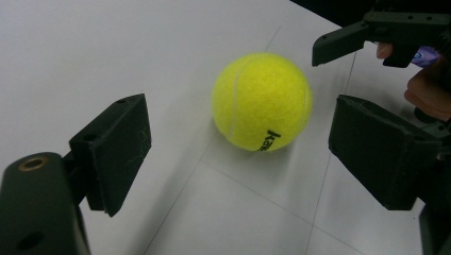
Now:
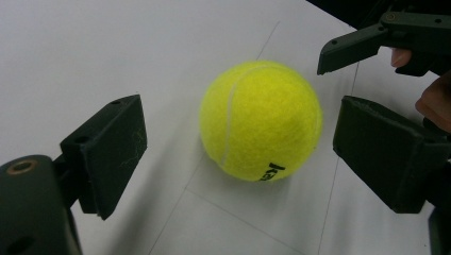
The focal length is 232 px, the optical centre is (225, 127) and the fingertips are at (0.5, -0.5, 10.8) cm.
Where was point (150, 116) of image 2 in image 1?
[170, 103]
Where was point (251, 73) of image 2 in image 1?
[252, 60]
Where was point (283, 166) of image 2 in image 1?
[279, 132]
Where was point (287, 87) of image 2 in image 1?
[280, 70]
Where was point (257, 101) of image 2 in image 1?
[257, 80]
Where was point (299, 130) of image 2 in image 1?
[290, 102]
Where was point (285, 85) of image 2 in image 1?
[279, 68]
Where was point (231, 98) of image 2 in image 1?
[236, 79]
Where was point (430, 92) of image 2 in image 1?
[414, 83]
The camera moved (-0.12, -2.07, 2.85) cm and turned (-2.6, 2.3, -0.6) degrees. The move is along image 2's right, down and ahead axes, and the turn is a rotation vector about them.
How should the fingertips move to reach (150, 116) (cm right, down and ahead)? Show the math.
Match in image 1: (170, 103)
Lens distortion: small
With the camera's turn undone = (170, 103) rotated by (2.6, -2.3, 0.6) degrees = (160, 91)
Disparity in y = 91 - 116 = -25 px
Pixels from centre = 91 - 127 = -36 px
Depth = (focal length · move down - pixels from centre · move ahead) / disparity = (232 · (-2.07) - (-36) · 2.85) / (-25) = (-480.24 - (-102.6)) / (-25) = -377.64 / (-25) = 15.1 cm
Right of the camera = (x - centre x) · depth / focal length = (150 - 225) · 15.1 / 232 = -4.9 cm
Down from the camera = (y - centre y) · depth / focal length = (116 - 127) · 15.1 / 232 = -0.7 cm
Offset = (right, down, depth) - fingertips = (-4.9, -0.7, 15.1) - (0.5, -0.5, 10.8) = (-5.4, -0.2, 4.3) cm
Between the fingers? no
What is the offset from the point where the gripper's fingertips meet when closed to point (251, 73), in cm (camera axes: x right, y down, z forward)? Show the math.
Match in image 1: (252, 60)
Lens distortion: small
With the camera's turn undone = (252, 60) rotated by (2.6, -2.3, 0.6) degrees = (244, 49)
Disparity in y = 49 - 73 = -24 px
Pixels from centre = 49 - 127 = -78 px
Depth = (focal length · move down - pixels from centre · move ahead) / disparity = (232 · (-2.07) - (-78) · 2.85) / (-24) = (-480.24 - (-222.3)) / (-24) = -257.94 / (-24) = 10.7 cm
Right of the camera = (x - centre x) · depth / focal length = (251 - 225) · 10.7 / 232 = 1.2 cm
Down from the camera = (y - centre y) · depth / focal length = (73 - 127) · 10.7 / 232 = -2.5 cm
Offset = (right, down, depth) - fingertips = (1.2, -2.5, 10.7) - (0.5, -0.5, 10.8) = (0.7, -2.0, -0.1) cm
Between the fingers? no
